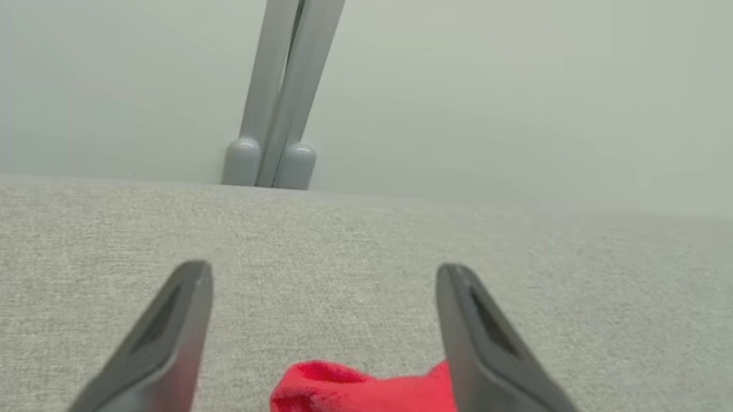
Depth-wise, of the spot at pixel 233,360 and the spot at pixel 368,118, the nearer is the spot at pixel 233,360.
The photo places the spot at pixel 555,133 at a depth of 0.79m.
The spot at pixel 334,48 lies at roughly 0.61m from the camera.
